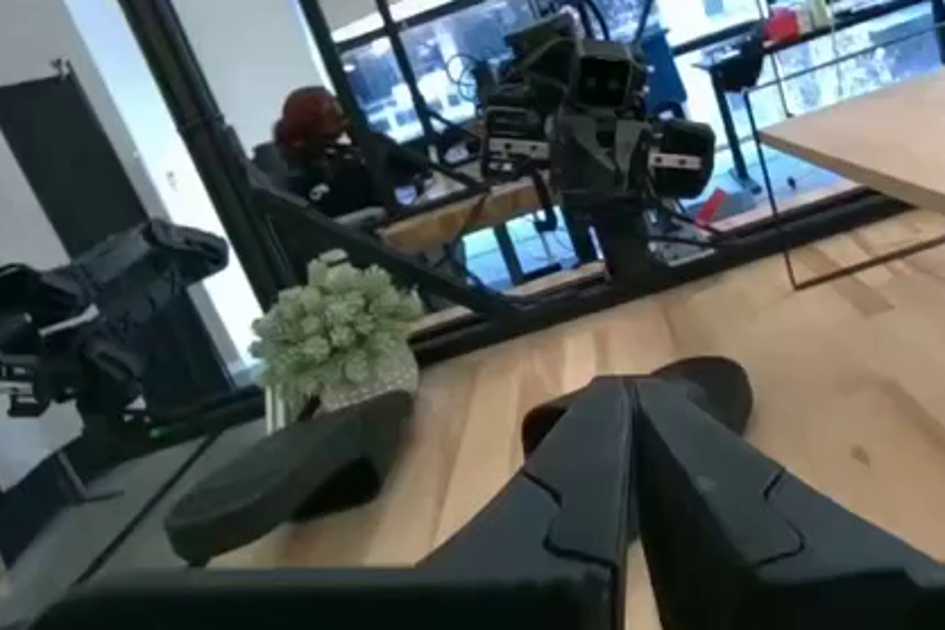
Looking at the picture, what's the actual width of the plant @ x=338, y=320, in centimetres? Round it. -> 14 centimetres
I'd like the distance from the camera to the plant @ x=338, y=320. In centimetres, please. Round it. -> 64 centimetres
